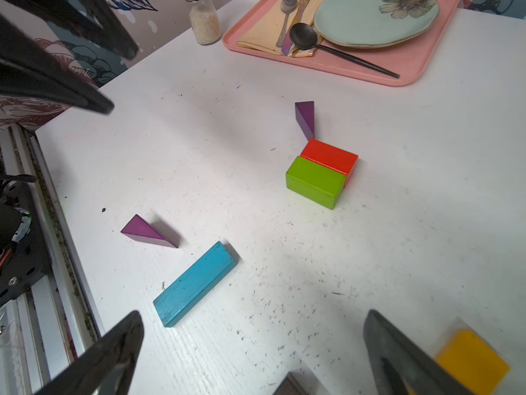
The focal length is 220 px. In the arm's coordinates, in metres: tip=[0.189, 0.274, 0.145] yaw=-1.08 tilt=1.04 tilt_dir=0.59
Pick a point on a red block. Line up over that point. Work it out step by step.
Red block: at (331, 157)
Going straight down, the gripper lands at: (279, 335)
Gap right in the image ≈ 0.072 m
Gap up in the image ≈ 0.164 m
Image right, in the arm's axes = (cos(yaw), sin(yaw)) = (cos(-1.08), sin(-1.08)) = (0.471, -0.882)
Image up, in the arm's axes = (-sin(yaw), cos(yaw)) = (0.882, 0.471)
Move = gap right × image right + gap up × image up = 0.072 × (0.471, -0.882) + 0.164 × (0.882, 0.471) = (0.179, 0.014) m
New position = tip + move = (0.189, 0.274) + (0.179, 0.014) = (0.368, 0.288) m
Distance to move = √(0.179² + 0.014²) = 0.180 m
Already lined up (within 0.02 m)? 0.180 ≥ 0.02, so no
